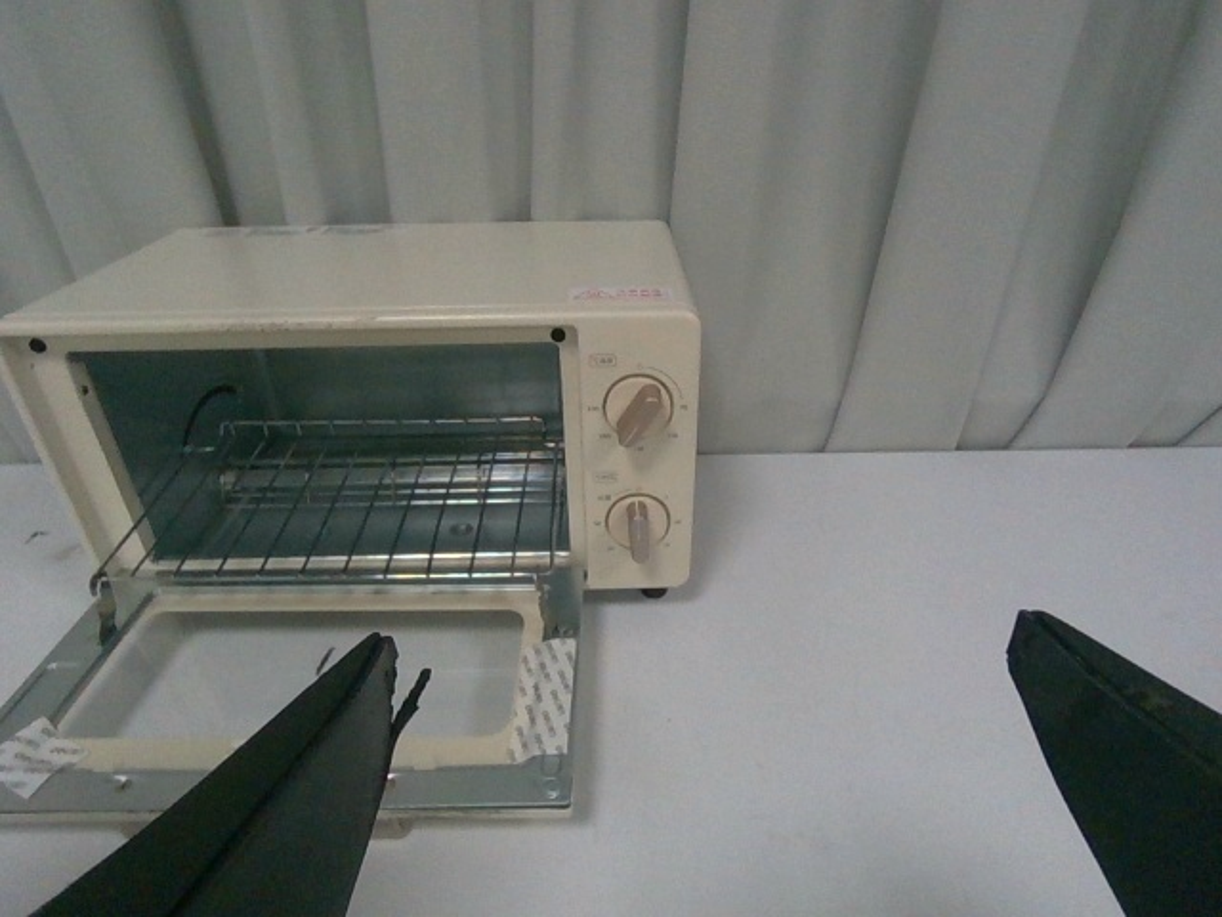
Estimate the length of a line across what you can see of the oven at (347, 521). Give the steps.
Actual size ≈ 33.4 cm
Opposite edges: (79, 525), (690, 517)
Size in pixels = √((690 - 79)² + (525 - 517)²) = 611 px
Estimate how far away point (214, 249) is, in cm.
47.7
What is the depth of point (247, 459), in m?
0.539
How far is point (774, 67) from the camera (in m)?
0.453
